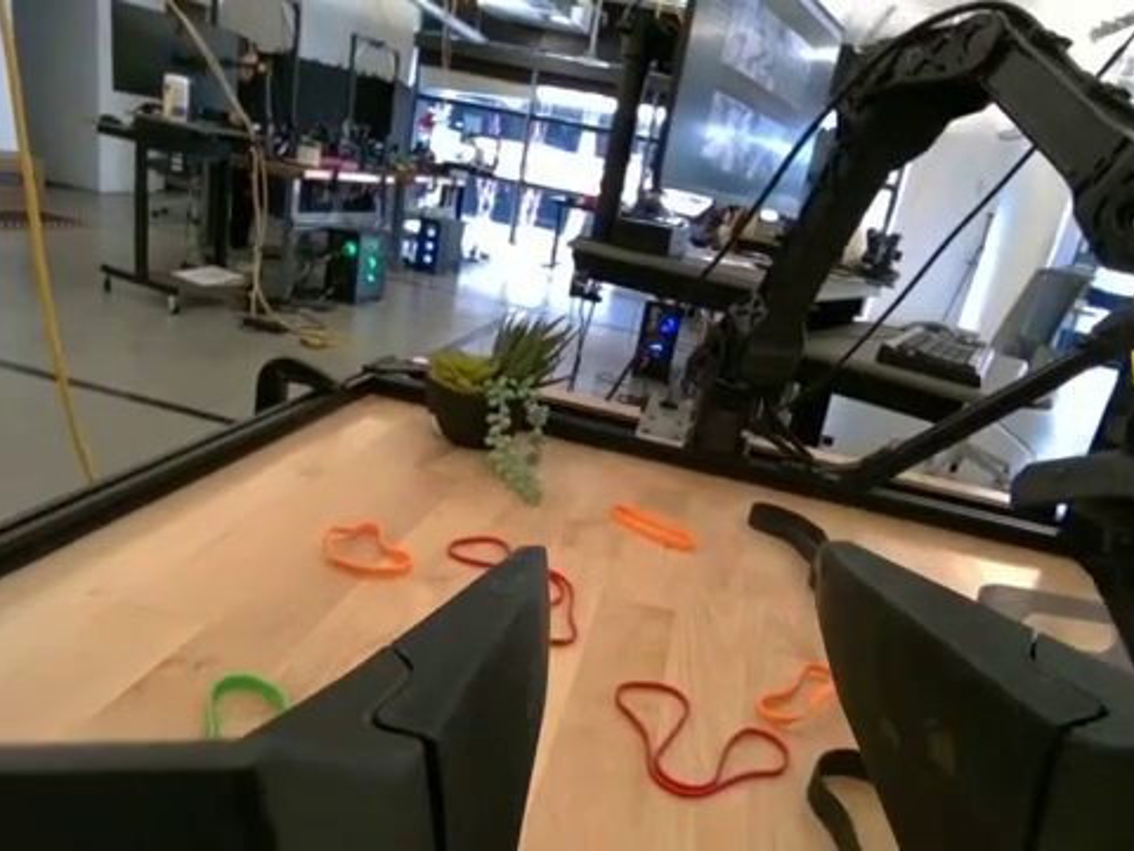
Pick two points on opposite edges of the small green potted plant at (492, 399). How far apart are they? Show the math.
Real size ≈ 10.9 cm
Edges: (426, 386), (546, 411)
Size in the image = sqrt((546 - 426)^2 + (411 - 386)^2) = 123 px
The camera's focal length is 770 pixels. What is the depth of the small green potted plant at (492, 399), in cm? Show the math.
Depth = focal length * real size / size in the image = 770 * 10.9 / 123 = 68.2 cm
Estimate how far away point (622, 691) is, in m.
0.405
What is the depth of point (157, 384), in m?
2.971
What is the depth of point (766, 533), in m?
0.641
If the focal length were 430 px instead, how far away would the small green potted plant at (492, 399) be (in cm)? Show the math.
Depth = focal length * real size / size in the image = 430 * 10.9 / 123 = 38.1 cm
